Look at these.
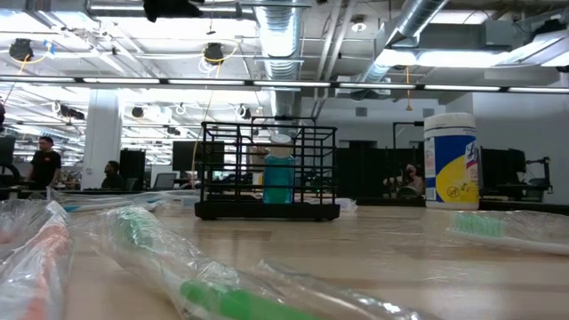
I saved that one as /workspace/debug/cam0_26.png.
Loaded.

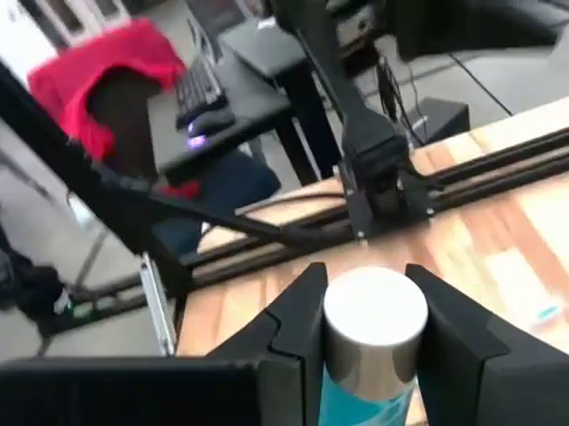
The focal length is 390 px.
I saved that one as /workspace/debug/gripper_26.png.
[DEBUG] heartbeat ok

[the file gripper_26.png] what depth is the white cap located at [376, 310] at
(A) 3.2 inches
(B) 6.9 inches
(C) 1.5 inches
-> (A)
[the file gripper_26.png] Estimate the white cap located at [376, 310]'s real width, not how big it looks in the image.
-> 0.7 inches
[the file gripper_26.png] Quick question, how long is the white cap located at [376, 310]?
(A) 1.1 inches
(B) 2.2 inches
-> (A)
